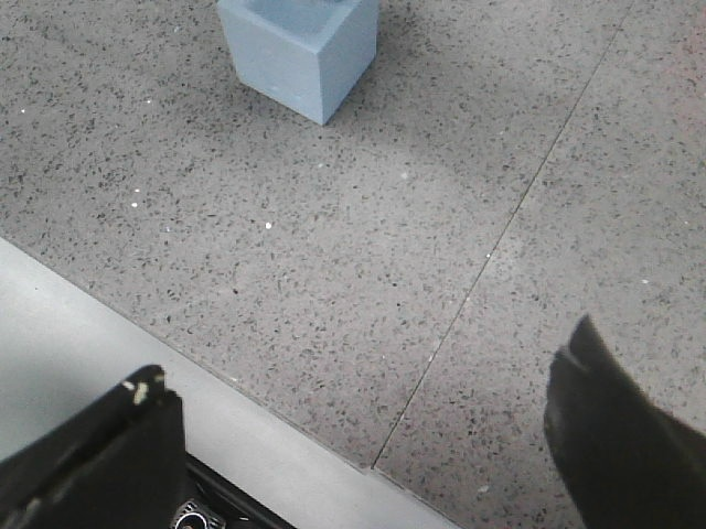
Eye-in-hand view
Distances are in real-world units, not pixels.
Prompt: I'm wondering how far the spot at pixel [131, 416] is from the spot at pixel [637, 252].
Response: About 268 mm.

Prompt: Kindly provide the distance between the spot at pixel [438, 238] and the spot at pixel [546, 32].
Response: About 157 mm.

Prompt: How far into the scene is the spot at pixel [637, 252], counting from the camera?
Response: About 284 mm.

Prompt: how far away is the spot at pixel [275, 231] from the spot at pixel [611, 209]
Response: About 180 mm.

Prompt: does the camera sit more than 680 mm from the spot at pixel [438, 238]
Response: No.

Prompt: For this image, determine the depth of the spot at pixel [611, 209].
Response: About 293 mm.

Prompt: Estimate the distance between the camera and the spot at pixel [496, 486].
Response: About 243 mm.

Prompt: Estimate depth: the spot at pixel [275, 231].
Response: About 289 mm.

